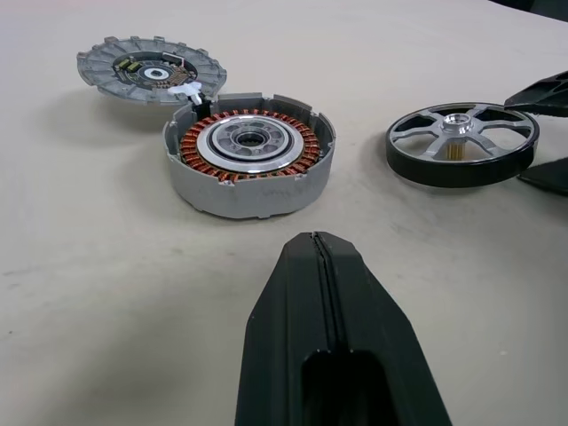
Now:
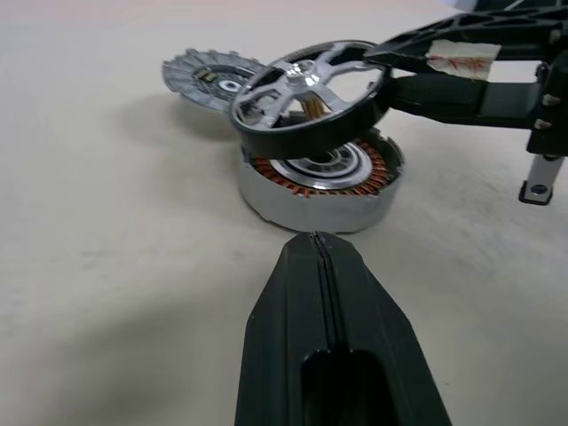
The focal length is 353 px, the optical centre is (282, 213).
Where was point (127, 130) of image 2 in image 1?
[51, 132]
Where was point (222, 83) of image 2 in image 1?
[147, 72]
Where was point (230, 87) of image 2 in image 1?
[155, 75]
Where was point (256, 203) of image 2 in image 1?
[189, 195]
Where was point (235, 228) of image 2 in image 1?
[170, 223]
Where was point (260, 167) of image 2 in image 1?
[188, 157]
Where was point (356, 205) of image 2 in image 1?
[287, 186]
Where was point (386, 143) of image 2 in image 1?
[318, 119]
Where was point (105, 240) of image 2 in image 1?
[31, 254]
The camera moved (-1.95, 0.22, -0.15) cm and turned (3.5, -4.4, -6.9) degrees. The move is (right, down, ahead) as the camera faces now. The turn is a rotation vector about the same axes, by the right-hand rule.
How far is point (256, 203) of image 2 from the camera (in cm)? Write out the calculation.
Same point in image 1: (189, 195)
Lens distortion: small
Corrected for the turn = (189, 195) rotated by (-3.5, 4.4, 6.9) degrees = (219, 207)
Disparity in x = 219 - 256 = -37 px
Pixels from centre = 219 - 282 = -63 px
Depth = (focal length × move right - pixels from centre × move ahead) / disparity = (353 × (-1.95) - (-63) × (-0.15)) / (-37) = (-688.35 - 9.45) / (-37) = -697.8 / (-37) = 18.9 cm
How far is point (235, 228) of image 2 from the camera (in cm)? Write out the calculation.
Same point in image 1: (170, 223)
Lens distortion: small
Corrected for the turn = (170, 223) rotated by (-3.5, 4.4, 6.9) degrees = (197, 232)
Disparity in x = 197 - 235 = -38 px
Pixels from centre = 197 - 282 = -85 px
Depth = (focal length × move right - pixels from centre × move ahead) / disparity = (353 × (-1.95) - (-85) × (-0.15)) / (-38) = (-688.35 - 12.75) / (-38) = -701.1 / (-38) = 18.4 cm
